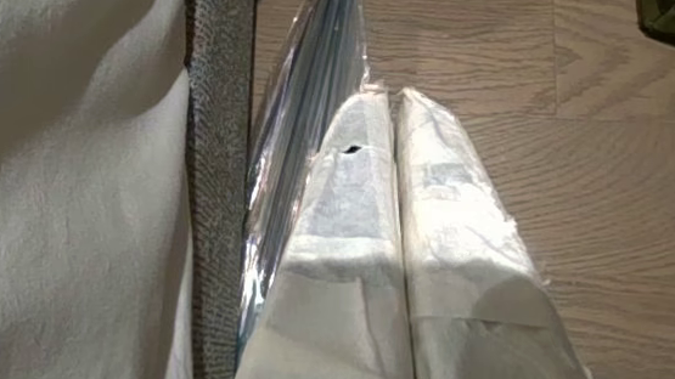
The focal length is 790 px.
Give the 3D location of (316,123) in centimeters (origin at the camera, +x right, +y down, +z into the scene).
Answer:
(-1.8, -5.6, 64.9)

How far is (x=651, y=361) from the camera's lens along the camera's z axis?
62.9 centimetres

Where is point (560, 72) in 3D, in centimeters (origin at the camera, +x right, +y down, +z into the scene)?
(18.8, -10.1, 66.8)

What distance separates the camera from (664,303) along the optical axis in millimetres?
636

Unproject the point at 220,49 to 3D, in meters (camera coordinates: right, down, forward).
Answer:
(-0.058, -0.070, 0.385)

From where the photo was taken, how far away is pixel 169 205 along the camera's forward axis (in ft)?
0.92

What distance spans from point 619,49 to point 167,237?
0.52 m

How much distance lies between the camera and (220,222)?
39.2cm

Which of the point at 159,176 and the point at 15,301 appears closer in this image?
the point at 15,301

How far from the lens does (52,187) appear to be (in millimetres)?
201

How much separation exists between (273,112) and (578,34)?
0.27 metres

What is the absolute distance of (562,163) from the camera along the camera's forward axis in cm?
65.5

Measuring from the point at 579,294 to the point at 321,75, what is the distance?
27.3cm

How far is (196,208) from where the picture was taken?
33.4 centimetres

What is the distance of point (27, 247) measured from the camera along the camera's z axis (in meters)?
0.19

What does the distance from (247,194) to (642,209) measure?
1.058 feet

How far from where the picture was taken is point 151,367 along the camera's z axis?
0.866 feet

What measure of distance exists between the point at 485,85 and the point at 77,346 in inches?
20.21
